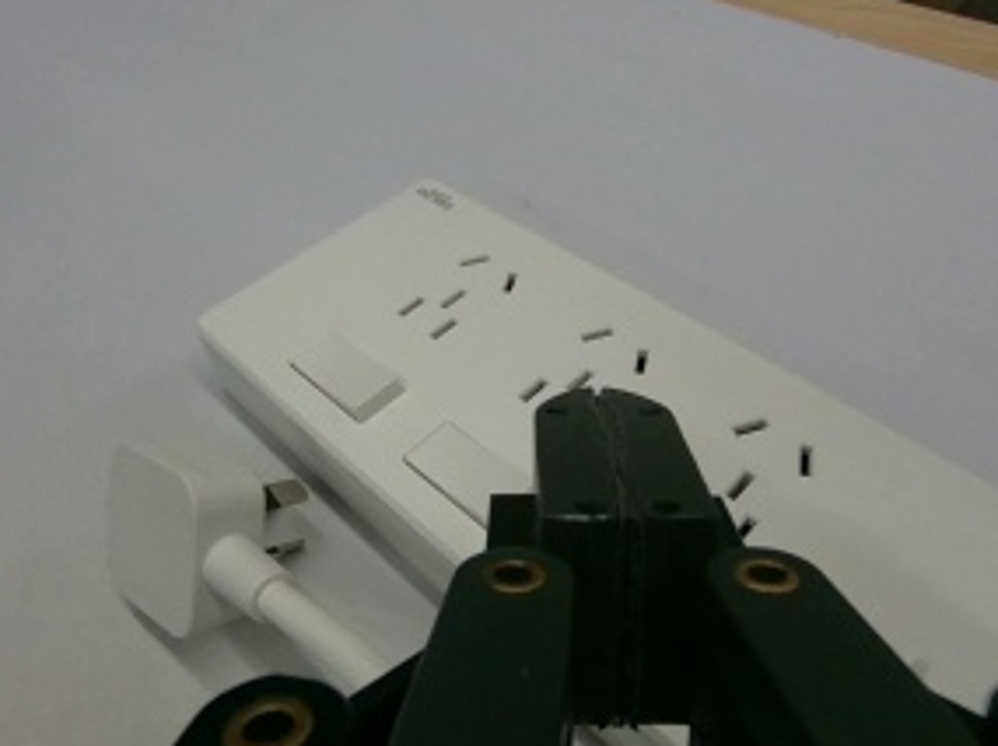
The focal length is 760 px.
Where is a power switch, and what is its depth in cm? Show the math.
Position in the image: (355, 380)
Opposite edges: (329, 398), (365, 355)
Apparent span = sqrt((365 - 329)**2 + (398 - 355)**2) = 56 px
Real span ~ 1.4 cm
Depth = focal length * real span / apparent span = 760 * 1.4 / 56 = 19.0 cm
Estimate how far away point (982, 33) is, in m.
0.367
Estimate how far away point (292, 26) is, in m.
0.367
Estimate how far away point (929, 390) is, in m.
0.202
